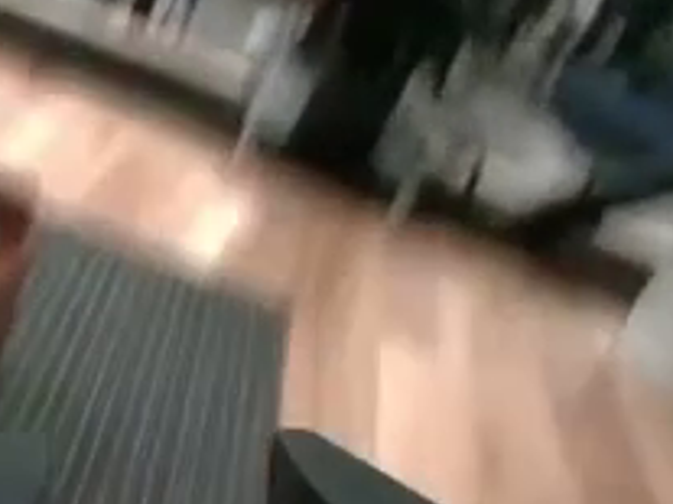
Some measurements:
How far do you reckon the spot at pixel (593,196) is from the spot at pixel (115,248)? Answer in cm.
approximately 35.1 cm
If I'm looking through this camera, how far away is the spot at pixel (593,196)? Answer in cm.
approximately 72.7 cm
What's the camera's distance to the spot at pixel (622,34)? Answer in cm.
approximately 190.1 cm
How far from the camera would you say the spot at pixel (115,248) is? Answer in cm.
approximately 49.7 cm
How far is the spot at pixel (456,427) from where the picture was taken? Answer in cm.
approximately 48.1 cm
Guess how far the spot at pixel (518,291) is from the lens. Answer in cm.
approximately 68.0 cm
Could you estimate how far the spot at pixel (43,417) is from the camera? Answer in cm.
approximately 35.5 cm
camera to the spot at pixel (316,281) distance pls
Answer in cm.
approximately 56.3 cm
